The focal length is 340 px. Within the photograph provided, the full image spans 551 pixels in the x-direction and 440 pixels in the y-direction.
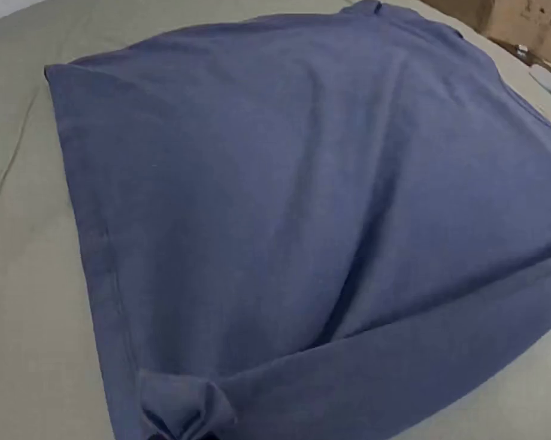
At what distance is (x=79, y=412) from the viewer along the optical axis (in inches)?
4.82

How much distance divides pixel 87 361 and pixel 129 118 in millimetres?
199

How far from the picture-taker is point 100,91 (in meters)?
0.283

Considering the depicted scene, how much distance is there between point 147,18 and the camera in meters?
0.458

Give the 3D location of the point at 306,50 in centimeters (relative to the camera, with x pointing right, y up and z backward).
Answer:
(4.3, 18.6, -35.4)

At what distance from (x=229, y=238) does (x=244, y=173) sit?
1.99 inches

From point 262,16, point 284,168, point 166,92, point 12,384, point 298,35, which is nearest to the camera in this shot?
point 12,384

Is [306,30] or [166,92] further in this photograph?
[306,30]

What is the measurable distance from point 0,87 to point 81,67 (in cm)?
14.0

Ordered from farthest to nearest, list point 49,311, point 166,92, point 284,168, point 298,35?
point 298,35
point 166,92
point 284,168
point 49,311

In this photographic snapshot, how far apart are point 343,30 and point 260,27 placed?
4.29 inches

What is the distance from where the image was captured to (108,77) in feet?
0.978

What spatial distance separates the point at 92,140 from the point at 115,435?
0.217 meters

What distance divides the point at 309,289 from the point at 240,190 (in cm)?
7.5

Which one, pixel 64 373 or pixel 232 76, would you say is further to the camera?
pixel 232 76

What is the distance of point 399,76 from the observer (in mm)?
340

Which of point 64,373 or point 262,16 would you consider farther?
point 262,16

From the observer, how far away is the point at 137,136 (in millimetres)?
243

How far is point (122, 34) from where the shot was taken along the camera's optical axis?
413mm

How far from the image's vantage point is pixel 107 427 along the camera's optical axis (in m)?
0.121

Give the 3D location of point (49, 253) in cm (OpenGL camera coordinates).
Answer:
(-13.7, -1.6, -17.6)

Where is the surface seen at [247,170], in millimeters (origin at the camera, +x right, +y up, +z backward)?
(-17, 32, -220)

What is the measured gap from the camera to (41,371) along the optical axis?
131 mm
